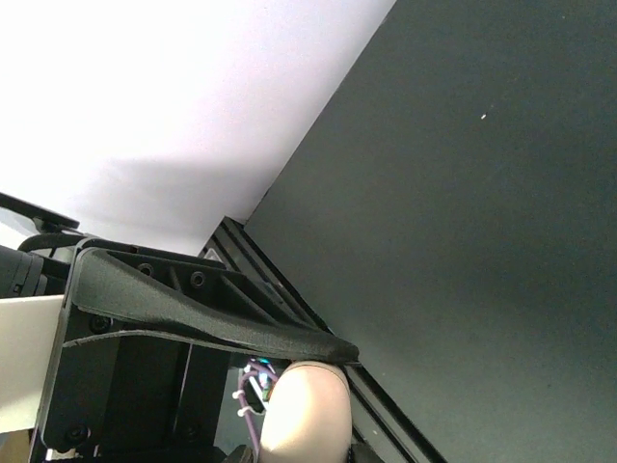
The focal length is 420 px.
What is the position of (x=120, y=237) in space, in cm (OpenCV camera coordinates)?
(-31.8, 1.1, 69.4)

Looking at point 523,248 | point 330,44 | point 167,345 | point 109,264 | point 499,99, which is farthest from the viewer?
point 330,44

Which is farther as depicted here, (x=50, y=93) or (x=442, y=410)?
(x=50, y=93)

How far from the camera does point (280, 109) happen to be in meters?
0.703

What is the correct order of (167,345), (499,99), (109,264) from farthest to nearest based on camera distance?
1. (499,99)
2. (167,345)
3. (109,264)

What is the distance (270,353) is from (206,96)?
58.1 cm

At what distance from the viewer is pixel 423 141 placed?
0.536m

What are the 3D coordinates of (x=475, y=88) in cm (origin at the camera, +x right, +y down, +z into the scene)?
(20.2, -17.3, 51.2)

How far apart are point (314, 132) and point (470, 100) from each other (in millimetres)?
263

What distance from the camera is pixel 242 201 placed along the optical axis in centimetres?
76.0

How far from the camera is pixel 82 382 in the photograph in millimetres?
142

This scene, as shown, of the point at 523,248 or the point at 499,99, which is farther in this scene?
the point at 499,99

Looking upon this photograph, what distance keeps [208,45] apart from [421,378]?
523mm

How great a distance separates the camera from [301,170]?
0.682 m

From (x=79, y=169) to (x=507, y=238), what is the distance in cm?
57.2

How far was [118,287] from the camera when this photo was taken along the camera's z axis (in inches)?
5.52

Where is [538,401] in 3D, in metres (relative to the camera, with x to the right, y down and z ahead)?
(0.190, 0.141, 0.350)

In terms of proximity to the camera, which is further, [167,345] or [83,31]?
[83,31]

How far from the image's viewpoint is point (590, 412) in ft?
1.070

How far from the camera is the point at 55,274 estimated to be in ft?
0.706

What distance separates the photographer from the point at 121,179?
2.091 feet

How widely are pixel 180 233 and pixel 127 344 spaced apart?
606 mm

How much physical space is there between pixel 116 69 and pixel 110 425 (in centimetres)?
53.8
